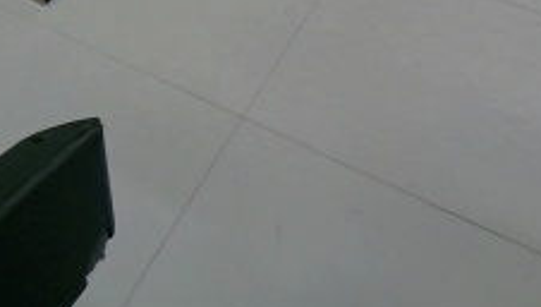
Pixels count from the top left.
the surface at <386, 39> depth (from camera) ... 20 centimeters
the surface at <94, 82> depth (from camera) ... 22 centimeters
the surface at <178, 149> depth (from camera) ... 20 centimeters
